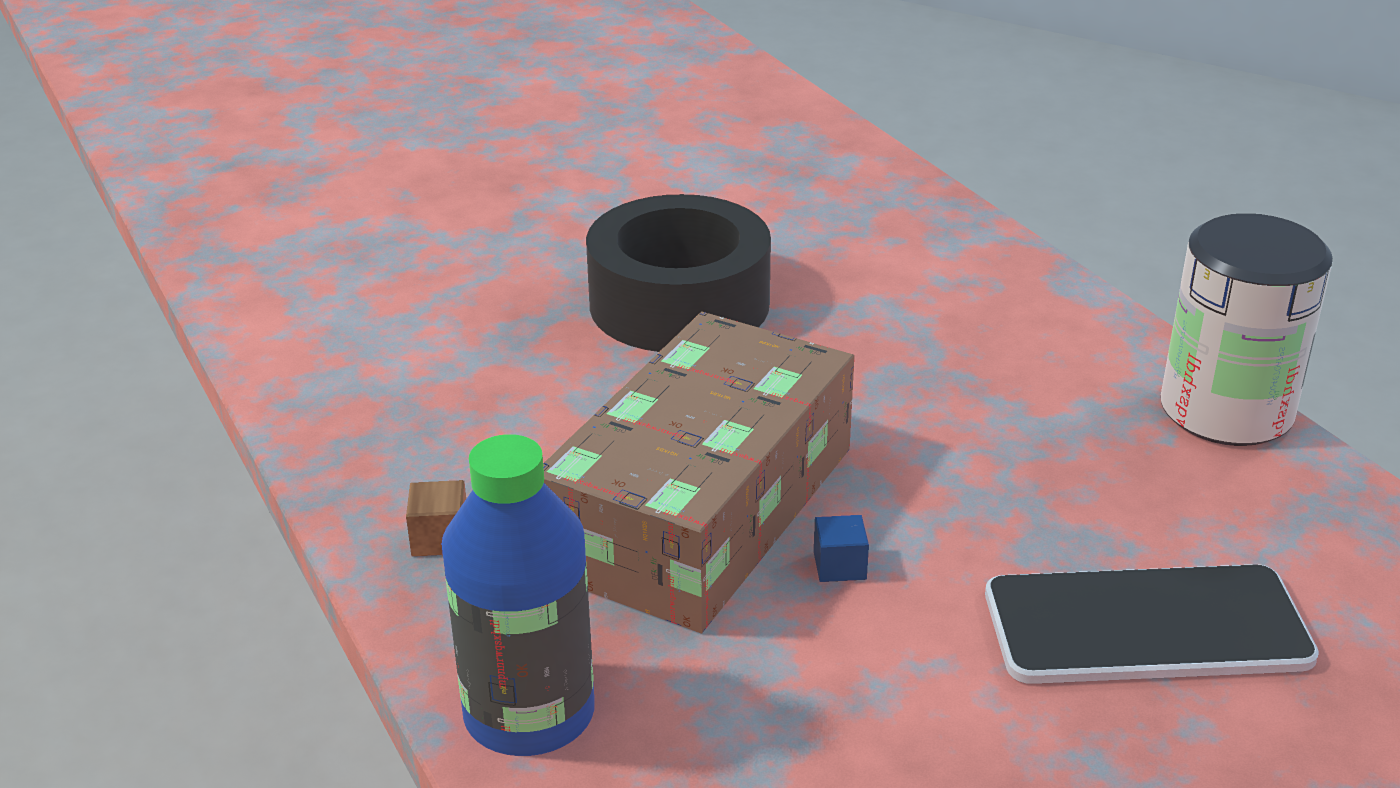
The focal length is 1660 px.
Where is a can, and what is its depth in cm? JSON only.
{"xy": [1244, 328], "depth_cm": 87.4}
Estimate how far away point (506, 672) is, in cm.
70.5
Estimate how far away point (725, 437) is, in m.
0.82
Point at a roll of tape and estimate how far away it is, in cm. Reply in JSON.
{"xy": [676, 241], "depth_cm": 106.7}
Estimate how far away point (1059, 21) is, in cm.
322.0
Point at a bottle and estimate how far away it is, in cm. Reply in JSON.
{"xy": [519, 604], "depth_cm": 68.4}
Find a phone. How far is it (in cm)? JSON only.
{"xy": [1148, 624], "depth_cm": 78.9}
